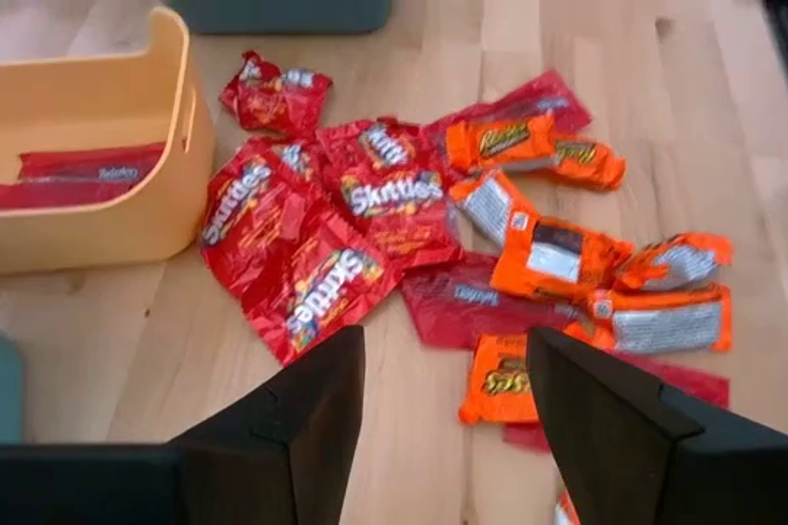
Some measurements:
Query: Sideways, where's the orange packet seen at [499, 398] compared to the fingertips?
A. left 3.5 cm
B. right 3.5 cm
Result: B
Query: Sideways, where's the orange bin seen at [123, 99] compared to the fingertips?
A. left 20.7 cm
B. right 20.7 cm
Result: A
Query: how far ahead along the gripper direction is the orange packet seen at [499, 398]
A. 15.3 cm
B. 10.5 cm
Result: B
